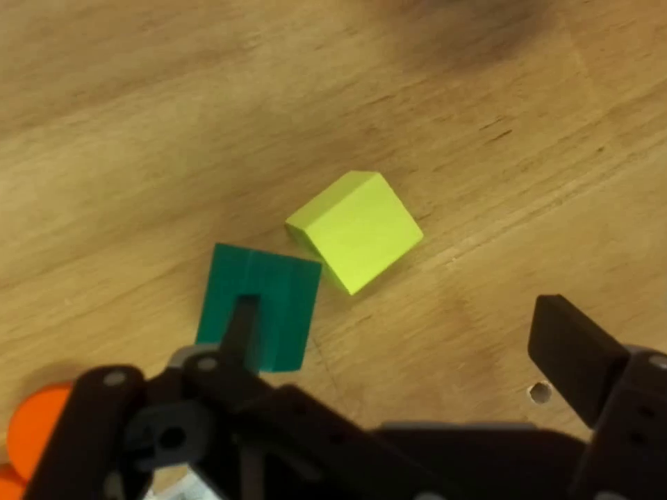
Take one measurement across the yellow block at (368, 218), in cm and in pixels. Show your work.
True size ≈ 3.5 cm
Endpoints: (318, 258), (398, 196)
Size in the image = √((398 − 318)² + (258 − 196)²) = 101 px
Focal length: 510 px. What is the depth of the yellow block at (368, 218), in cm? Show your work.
Depth = focal length × true size ÷ size in the image = 510 × 3.5 ÷ 101 = 17.7 cm
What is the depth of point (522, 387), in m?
0.221
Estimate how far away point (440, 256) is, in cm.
21.2
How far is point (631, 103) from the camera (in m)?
0.227
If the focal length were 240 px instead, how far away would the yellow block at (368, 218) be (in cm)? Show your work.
Depth = focal length × true size ÷ size in the image = 240 × 3.5 ÷ 101 = 8.3 cm
